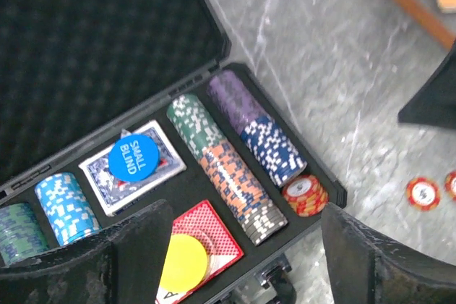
width (the blue disc located at <134, 153>): 50 millimetres.
the yellow disc located at <186, 265> depth estimate: 274 millimetres.
